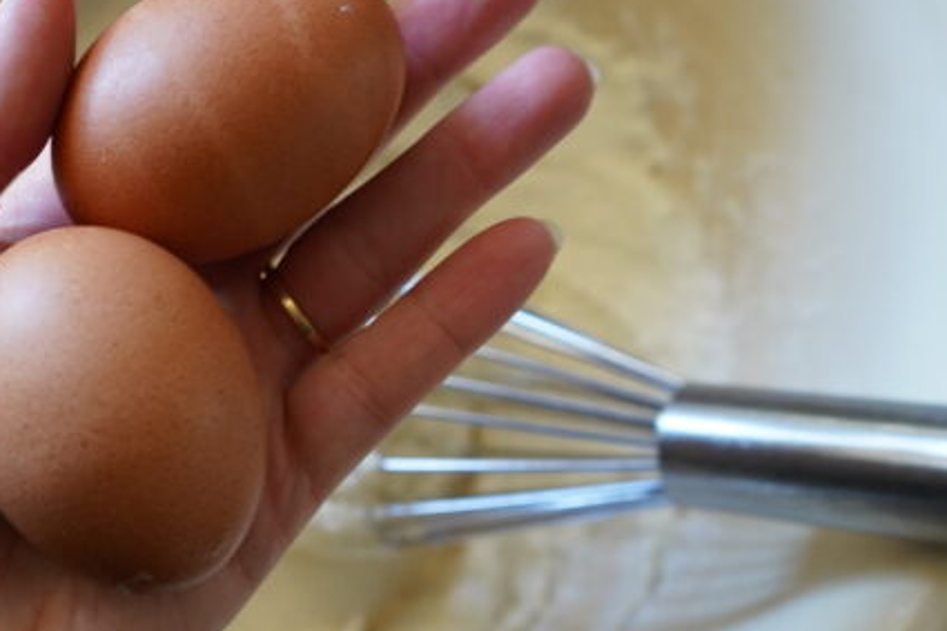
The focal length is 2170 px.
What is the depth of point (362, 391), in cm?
35.8
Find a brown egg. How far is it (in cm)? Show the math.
Pixel: (110, 404)
Edge pixels: (18, 244), (201, 574)
Apparent size = √((201 − 18)² + (574 − 244)²) = 377 px
Actual size ≈ 5.5 cm
Distance from the camera = focal length × actual size ÷ apparent size = 2170 × 5.5 ÷ 377 = 31.7 cm
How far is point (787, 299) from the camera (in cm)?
40.4
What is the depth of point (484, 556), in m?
0.42
